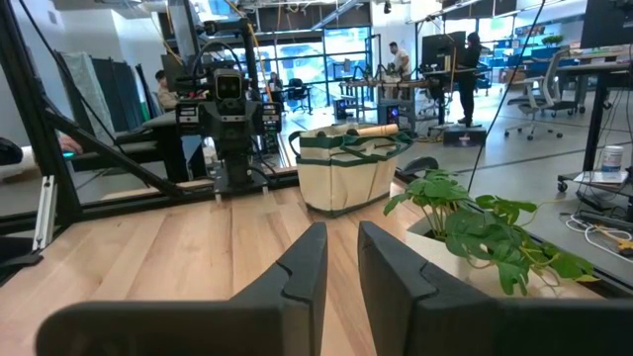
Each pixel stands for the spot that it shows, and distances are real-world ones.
The vector from the point at <416, 103> to the point at <512, 119> has a length of 1.49 m.
From the look of it, the point at <630, 175> is 2.37 m from the camera.
Taking depth into account, the point at <550, 239> and the point at <587, 150> are 1.21 m apart.
